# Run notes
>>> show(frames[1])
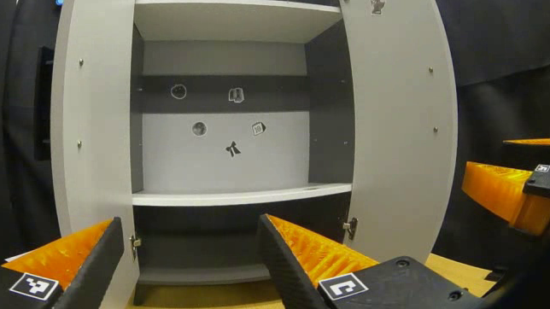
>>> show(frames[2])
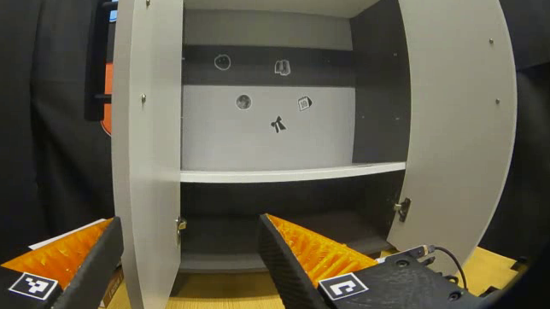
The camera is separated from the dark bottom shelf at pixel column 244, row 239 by 571mm.
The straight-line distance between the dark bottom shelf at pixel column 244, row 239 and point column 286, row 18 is 629mm.
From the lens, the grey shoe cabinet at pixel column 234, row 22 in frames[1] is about 558mm away.
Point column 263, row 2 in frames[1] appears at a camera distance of 469mm.
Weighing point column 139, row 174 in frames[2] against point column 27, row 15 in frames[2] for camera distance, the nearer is point column 139, row 174 in frames[2].
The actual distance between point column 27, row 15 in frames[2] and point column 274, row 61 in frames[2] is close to 798mm.
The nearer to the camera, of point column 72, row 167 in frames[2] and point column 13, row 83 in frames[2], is point column 13, row 83 in frames[2].
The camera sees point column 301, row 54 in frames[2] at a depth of 681mm.
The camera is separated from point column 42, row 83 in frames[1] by 183mm.
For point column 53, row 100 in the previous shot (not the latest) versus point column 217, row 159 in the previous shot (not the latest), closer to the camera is point column 53, row 100 in the previous shot (not the latest).
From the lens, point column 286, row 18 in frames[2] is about 648mm away.
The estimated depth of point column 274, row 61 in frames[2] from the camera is 671mm.
